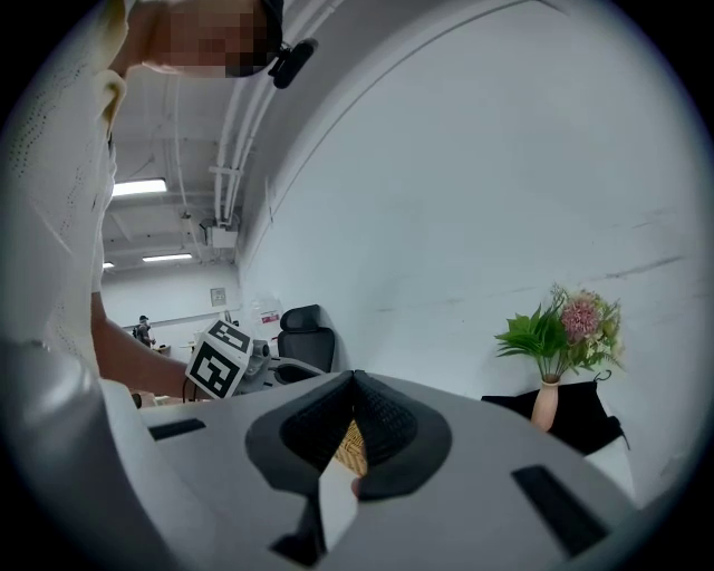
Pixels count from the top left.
> Less than 70 cm from the camera: is that where the spot at pixel column 509, row 303 is? Answer yes or no.
Yes.
> Depth reading at the spot at pixel column 418, row 146? I need it in centimetres.
46.7
> Tell me the distance between the camera and the spot at pixel column 464, row 367. I need it in centimetres.
44.3
> Work out how far the spot at pixel column 464, row 367 is from the spot at pixel column 278, row 359. I need it in centimetres.
51.6
> In this photo, does the spot at pixel column 488, row 395 lie less than 90 cm from the point the shot was taken from? Answer yes or no.
Yes.
> What's the difference between how far the spot at pixel column 384, row 213 is and how far the spot at pixel column 278, row 359 is from the camera? I need it in centimetres.
37.0
> From the camera, how far is the spot at pixel column 483, row 196? I need it in centimetres.
36.5
